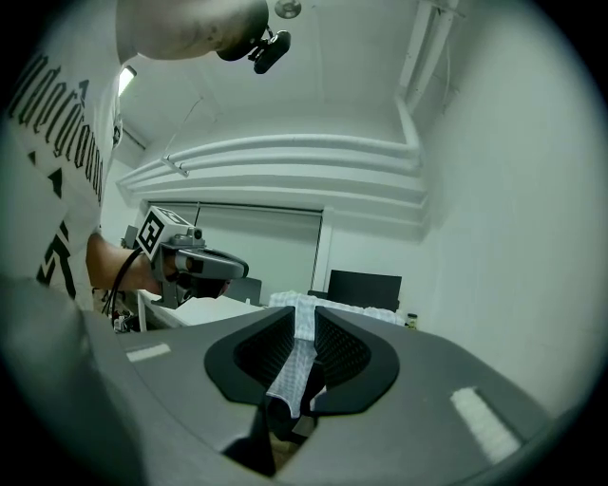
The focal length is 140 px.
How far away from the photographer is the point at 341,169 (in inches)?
46.71

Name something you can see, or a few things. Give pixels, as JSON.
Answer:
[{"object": "shirt", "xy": [296, 357]}]

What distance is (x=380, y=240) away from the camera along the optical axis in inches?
45.74

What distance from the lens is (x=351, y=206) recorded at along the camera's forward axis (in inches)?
49.08

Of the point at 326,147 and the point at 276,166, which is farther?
the point at 276,166

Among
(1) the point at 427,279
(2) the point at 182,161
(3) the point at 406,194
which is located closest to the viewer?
(1) the point at 427,279

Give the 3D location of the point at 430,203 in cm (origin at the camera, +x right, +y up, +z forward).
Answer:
(112.0, 32.2, 101.8)

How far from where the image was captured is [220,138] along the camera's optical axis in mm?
1474

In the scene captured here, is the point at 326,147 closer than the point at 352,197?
Yes

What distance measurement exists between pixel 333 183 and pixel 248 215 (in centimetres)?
100.1

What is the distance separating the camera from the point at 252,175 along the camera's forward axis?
1303 millimetres

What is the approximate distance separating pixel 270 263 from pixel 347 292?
2.742 feet

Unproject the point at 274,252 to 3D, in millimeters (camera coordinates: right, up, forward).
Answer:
(-321, -138, 1456)

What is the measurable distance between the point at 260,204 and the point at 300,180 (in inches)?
21.23

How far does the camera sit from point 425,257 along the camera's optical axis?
102.3cm

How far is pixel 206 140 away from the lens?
4.979 feet

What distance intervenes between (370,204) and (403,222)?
34.2 centimetres

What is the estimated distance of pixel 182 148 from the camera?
159.1 cm
